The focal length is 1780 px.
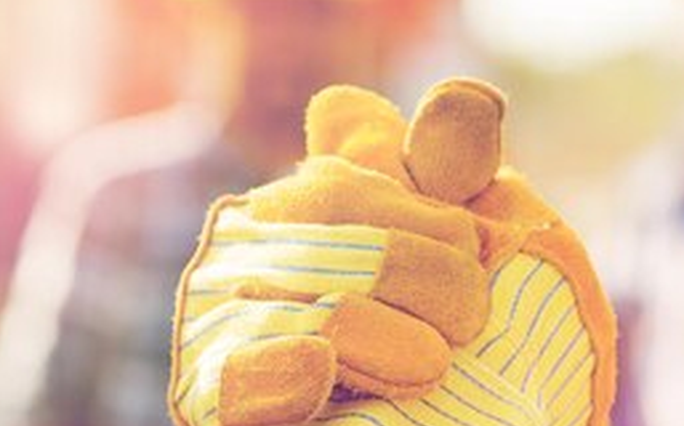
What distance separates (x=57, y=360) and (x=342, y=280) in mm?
3041

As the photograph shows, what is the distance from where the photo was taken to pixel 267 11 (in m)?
4.60

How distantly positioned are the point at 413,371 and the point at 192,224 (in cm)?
297

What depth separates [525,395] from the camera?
1.41m

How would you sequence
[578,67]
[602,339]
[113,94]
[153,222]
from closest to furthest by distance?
1. [602,339]
2. [153,222]
3. [113,94]
4. [578,67]

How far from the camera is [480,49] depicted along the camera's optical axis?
19.3 m

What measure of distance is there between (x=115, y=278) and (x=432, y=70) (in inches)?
545

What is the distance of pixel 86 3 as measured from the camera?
14.9 m

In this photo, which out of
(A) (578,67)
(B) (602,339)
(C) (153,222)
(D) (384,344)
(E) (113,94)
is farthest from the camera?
(A) (578,67)

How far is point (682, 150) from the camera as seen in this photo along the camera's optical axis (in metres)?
5.12

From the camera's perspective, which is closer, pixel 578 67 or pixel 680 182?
pixel 680 182

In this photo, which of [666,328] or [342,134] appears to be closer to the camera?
[342,134]

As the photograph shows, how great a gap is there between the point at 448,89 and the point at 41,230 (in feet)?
12.1

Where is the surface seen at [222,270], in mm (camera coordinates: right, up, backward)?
(-93, -45, -1391)

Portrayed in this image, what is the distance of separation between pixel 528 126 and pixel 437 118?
139 ft

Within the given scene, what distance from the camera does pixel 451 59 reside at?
18217mm

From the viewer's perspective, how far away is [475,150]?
1407 mm

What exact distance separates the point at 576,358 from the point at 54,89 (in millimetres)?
13684

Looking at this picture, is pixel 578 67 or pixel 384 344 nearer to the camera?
pixel 384 344

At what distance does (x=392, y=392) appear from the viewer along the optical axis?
1297 mm

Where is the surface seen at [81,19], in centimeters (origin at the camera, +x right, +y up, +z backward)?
(-215, 159, -1484)

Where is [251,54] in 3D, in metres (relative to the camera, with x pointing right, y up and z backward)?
(-0.23, 0.40, -4.54)

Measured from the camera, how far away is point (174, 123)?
4.81 meters
